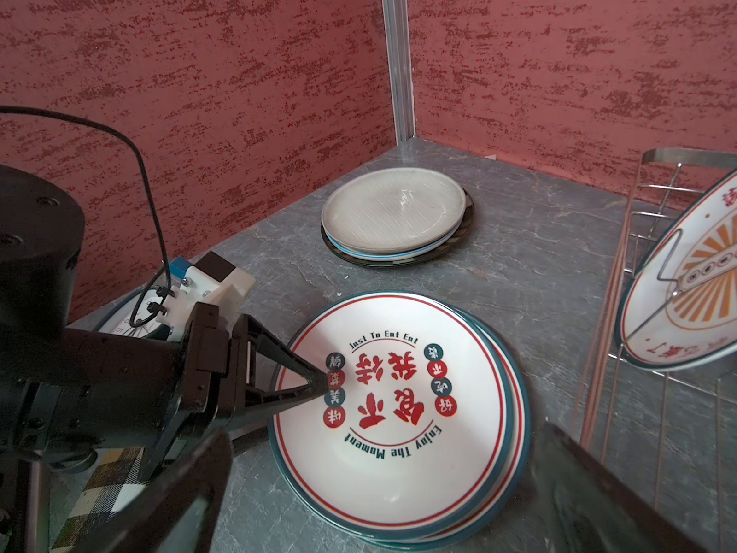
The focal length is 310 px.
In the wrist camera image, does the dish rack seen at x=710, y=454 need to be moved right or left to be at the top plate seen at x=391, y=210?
left
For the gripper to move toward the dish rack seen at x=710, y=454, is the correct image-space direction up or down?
down
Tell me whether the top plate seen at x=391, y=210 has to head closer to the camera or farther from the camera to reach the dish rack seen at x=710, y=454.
closer
